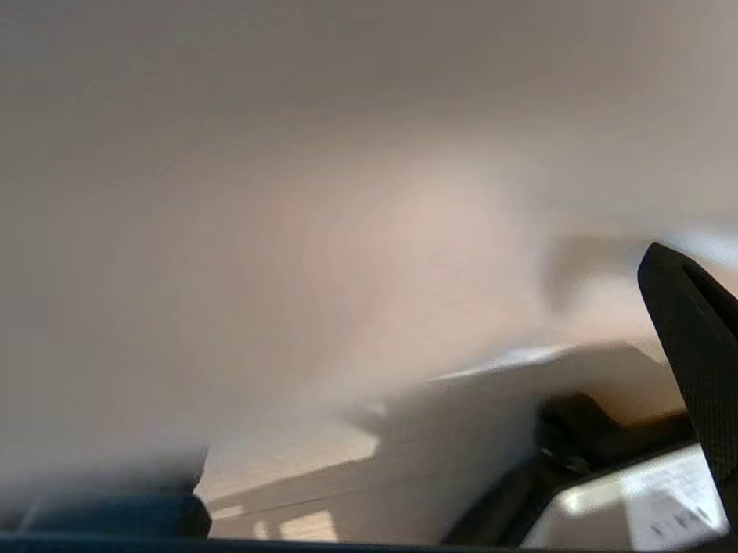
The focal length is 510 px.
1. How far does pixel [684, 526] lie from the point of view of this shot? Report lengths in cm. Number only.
45.8
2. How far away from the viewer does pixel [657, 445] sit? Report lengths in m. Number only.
0.467
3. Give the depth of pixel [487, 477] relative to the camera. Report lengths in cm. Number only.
69.3
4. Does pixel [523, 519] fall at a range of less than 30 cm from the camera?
No.
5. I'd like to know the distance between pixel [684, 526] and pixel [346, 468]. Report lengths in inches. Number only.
15.7
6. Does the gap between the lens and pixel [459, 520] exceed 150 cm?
No.
